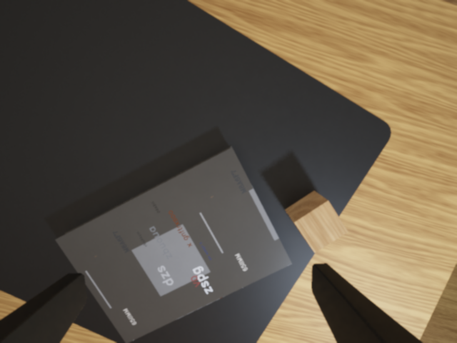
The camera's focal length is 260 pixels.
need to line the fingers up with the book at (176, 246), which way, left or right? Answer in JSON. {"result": "left"}
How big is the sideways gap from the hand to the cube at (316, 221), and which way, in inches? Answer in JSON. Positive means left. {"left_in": -4.6}
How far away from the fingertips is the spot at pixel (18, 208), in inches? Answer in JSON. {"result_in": 12.7}
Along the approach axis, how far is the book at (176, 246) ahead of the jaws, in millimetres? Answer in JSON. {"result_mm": 190}
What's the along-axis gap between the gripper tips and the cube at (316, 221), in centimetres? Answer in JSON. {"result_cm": 16.3}
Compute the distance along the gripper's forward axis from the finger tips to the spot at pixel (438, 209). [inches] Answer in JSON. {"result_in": 8.1}
